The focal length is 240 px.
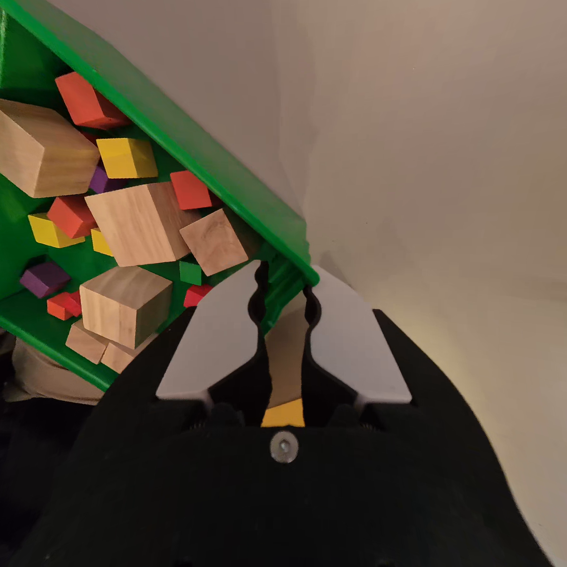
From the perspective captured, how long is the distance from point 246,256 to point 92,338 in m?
0.198

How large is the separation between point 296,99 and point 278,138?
0.99 inches

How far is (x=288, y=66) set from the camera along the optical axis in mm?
149

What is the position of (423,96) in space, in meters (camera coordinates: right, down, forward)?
(0.085, -0.113, 0.144)

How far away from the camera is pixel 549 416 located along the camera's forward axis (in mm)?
228

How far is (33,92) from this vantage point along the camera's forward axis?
15.1cm

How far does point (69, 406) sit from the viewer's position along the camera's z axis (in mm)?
373

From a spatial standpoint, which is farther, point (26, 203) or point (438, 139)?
point (26, 203)

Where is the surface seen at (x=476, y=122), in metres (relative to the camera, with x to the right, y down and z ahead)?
(0.117, -0.098, 0.144)

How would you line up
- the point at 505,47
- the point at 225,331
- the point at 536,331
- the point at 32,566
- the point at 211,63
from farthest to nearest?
the point at 536,331 > the point at 211,63 > the point at 505,47 > the point at 225,331 > the point at 32,566

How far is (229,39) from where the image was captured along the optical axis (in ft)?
0.489

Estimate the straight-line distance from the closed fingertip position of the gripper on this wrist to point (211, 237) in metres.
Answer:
0.061

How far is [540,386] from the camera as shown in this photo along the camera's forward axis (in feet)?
0.707

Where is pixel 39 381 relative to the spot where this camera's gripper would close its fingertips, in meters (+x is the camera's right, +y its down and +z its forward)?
(-0.382, 0.163, 0.228)

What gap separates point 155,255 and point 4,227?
0.147 meters

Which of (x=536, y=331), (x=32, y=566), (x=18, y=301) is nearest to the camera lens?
(x=32, y=566)

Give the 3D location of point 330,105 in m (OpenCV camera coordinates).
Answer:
(0.031, -0.115, 0.154)

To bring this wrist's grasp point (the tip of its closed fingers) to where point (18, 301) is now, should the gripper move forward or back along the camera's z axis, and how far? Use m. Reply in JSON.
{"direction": "forward", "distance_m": 0.108}

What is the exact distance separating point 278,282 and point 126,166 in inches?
5.46

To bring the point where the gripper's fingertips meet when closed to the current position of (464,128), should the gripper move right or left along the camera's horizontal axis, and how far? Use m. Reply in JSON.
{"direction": "right", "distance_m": 0.111}

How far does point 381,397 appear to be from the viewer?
63mm

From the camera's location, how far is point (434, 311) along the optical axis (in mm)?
204

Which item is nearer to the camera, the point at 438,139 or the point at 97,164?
the point at 438,139

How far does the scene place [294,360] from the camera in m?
0.260

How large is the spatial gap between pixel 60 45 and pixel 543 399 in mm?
394

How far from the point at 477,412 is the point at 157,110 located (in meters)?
0.357

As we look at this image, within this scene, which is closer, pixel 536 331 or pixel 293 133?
pixel 293 133
